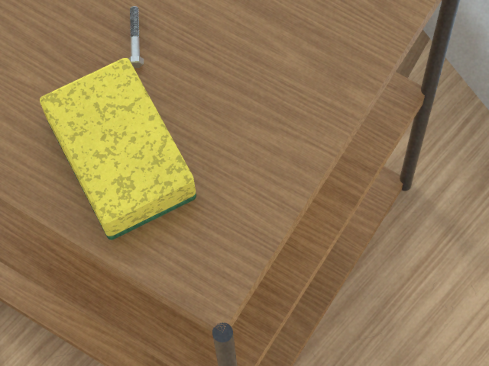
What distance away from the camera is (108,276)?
103.2 centimetres

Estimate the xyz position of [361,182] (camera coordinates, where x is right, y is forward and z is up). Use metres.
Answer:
(0.092, 1.055, 0.000)

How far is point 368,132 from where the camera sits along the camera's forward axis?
3.511ft

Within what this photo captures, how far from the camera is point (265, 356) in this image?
121.0 cm

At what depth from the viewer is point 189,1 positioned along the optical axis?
89.0cm

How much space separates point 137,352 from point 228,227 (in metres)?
0.412

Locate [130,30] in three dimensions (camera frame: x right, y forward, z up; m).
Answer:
(-0.076, 0.883, 0.102)

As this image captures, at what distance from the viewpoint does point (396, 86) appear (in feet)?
3.557

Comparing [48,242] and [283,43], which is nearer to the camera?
[283,43]

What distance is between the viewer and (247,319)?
1.017 metres

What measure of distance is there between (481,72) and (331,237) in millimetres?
320

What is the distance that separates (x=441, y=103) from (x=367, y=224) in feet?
0.508

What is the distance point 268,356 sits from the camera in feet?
3.970

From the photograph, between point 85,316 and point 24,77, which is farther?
point 85,316

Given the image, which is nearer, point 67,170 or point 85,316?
point 67,170

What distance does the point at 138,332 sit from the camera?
1.015 m

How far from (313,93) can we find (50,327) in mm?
465
